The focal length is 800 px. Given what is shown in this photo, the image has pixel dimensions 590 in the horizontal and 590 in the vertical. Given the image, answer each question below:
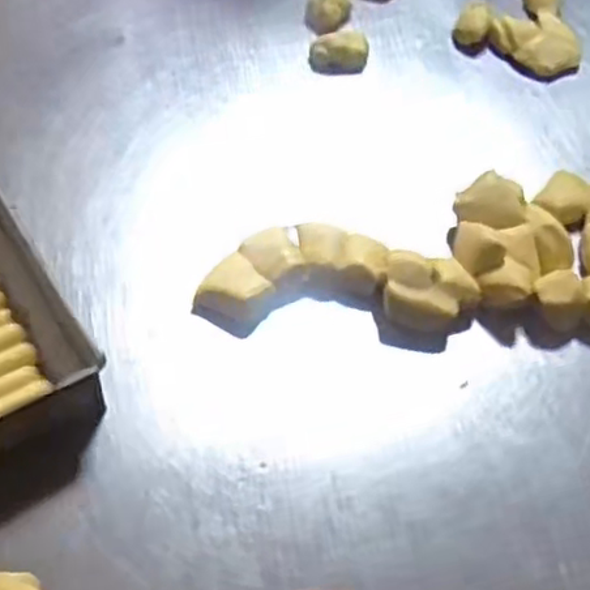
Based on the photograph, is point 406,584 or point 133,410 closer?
point 406,584

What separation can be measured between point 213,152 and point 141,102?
0.086 meters

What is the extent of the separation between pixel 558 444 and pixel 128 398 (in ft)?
0.929

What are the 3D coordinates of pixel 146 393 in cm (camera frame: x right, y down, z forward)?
(-9.6, 6.4, 52.0)

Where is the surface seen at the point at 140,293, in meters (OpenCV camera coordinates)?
(-0.111, -0.001, 0.572)

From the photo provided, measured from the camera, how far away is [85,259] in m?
0.587

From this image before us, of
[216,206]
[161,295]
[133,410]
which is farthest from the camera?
[216,206]

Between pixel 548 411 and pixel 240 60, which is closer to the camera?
pixel 548 411

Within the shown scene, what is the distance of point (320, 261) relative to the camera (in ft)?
1.889

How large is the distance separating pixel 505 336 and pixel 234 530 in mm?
238

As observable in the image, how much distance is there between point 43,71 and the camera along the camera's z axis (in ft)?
2.311

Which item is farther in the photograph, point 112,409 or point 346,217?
point 346,217

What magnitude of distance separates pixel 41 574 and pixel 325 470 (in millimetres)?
177

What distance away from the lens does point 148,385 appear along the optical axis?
523 millimetres

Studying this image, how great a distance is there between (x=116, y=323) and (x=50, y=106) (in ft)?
0.785

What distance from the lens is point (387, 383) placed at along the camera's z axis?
1.813 ft

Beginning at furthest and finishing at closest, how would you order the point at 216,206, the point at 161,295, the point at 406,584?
1. the point at 216,206
2. the point at 161,295
3. the point at 406,584

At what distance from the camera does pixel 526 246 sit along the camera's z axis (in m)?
0.594

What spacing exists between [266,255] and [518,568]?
0.266 metres

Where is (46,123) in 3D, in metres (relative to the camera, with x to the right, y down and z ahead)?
(-0.208, -0.144, 0.668)

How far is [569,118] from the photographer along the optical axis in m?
0.731

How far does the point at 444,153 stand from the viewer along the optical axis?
2.294ft

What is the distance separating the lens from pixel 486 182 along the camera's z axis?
2.030 ft
